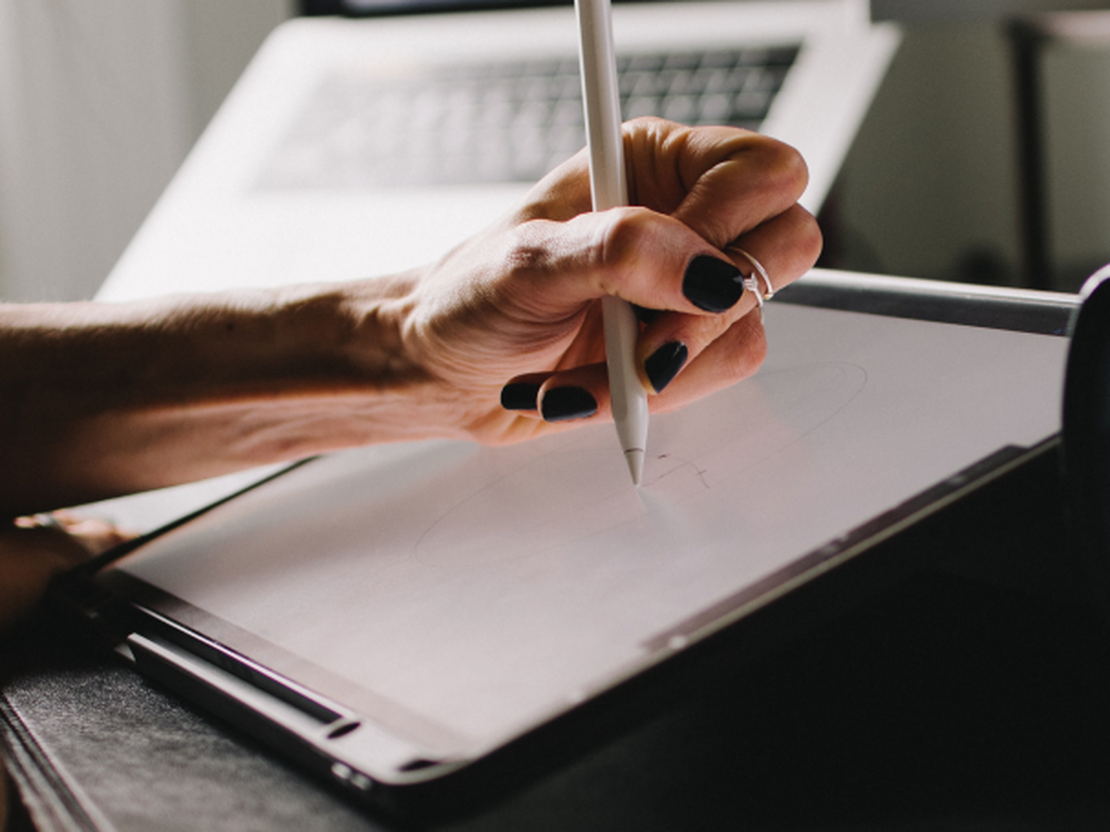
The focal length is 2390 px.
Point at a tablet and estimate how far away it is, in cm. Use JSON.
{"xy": [571, 553], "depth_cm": 50.1}
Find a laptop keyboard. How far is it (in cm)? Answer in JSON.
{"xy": [498, 117], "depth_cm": 101.0}
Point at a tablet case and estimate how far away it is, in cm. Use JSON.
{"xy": [715, 650], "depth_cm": 44.3}
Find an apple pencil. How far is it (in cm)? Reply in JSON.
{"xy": [609, 156], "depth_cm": 51.8}
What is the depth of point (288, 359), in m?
0.60
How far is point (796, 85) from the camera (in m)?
1.00
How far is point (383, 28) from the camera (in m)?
1.11
